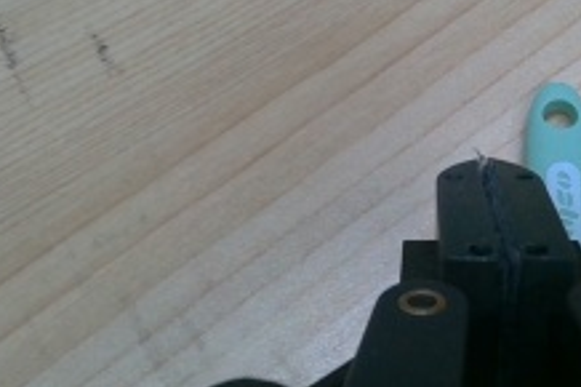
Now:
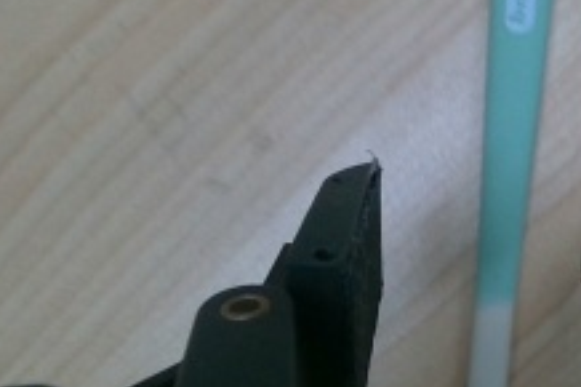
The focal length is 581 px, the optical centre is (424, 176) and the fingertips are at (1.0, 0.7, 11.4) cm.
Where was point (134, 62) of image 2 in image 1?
[150, 265]
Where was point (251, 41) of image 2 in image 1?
[305, 254]
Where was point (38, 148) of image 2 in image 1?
out of view
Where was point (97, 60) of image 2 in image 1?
[102, 257]
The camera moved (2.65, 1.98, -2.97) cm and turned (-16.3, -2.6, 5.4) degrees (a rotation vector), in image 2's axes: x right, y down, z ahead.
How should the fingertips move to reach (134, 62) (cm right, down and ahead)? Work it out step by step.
Match in image 1: (150, 265)
Lens distortion: small
With the camera's turn undone = (150, 265) rotated by (16.3, 2.6, -5.4) degrees = (185, 122)
Shift in y = 122 - 62 = 60 px
Pixels from centre = 122 - 176 = -54 px
Depth = (focal length * move down - pixels from centre * move ahead) / shift = (581 * 1.98 - (-54) * (-2.97)) / 60 = (1150.38 - 160.38) / 60 = 990 / 60 = 16.5 cm
Right of the camera = (x - centre x) * depth / focal length = (134 - 424) * 16.5 / 581 = -8.2 cm
Down from the camera = (y - centre y) * depth / focal length = (62 - 176) * 16.5 / 581 = -3.2 cm
Offset = (right, down, depth) - fingertips = (-8.2, -3.2, 16.5) - (1.0, 0.7, 11.4) = (-9.2, -3.9, 5.1) cm
If I closed now, would that point be between the fingertips? no
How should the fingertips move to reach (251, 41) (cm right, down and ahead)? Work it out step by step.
Match in image 1: (305, 254)
Lens distortion: small
With the camera's turn undone = (305, 254) rotated by (16.3, 2.6, -5.4) degrees = (332, 97)
Shift in x = 332 - 251 = 81 px
Pixels from centre = 332 - 424 = -92 px
Depth = (focal length * move right - pixels from centre * move ahead) / shift = (581 * 2.65 - (-92) * (-2.97)) / 81 = (1539.65 - 273.24) / 81 = 1266.41 / 81 = 15.6 cm
Right of the camera = (x - centre x) * depth / focal length = (251 - 424) * 15.6 / 581 = -4.6 cm
Down from the camera = (y - centre y) * depth / focal length = (41 - 176) * 15.6 / 581 = -3.6 cm
Offset = (right, down, depth) - fingertips = (-4.6, -3.6, 15.6) - (1.0, 0.7, 11.4) = (-5.6, -4.3, 4.2) cm
If I closed now, would that point be between the fingertips? no
